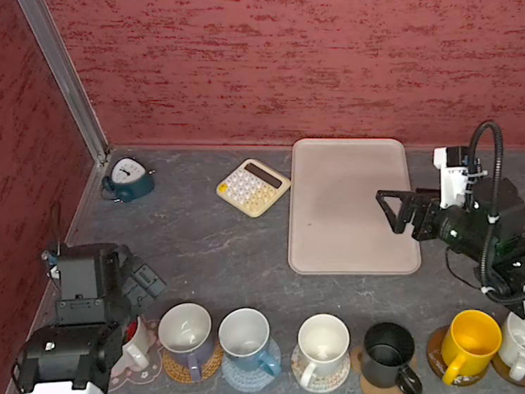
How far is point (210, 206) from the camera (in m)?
1.141
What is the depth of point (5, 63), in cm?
90.4
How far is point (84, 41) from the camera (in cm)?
105.2
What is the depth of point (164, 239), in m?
1.078
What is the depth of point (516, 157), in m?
1.233
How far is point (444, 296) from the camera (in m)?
0.991
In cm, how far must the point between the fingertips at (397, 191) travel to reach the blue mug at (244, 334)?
36.3
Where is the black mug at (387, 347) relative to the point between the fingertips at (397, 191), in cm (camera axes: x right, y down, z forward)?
-0.8, 27.6, 6.1
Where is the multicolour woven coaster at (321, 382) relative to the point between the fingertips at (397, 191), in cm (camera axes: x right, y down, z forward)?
-12.6, 32.8, 3.5
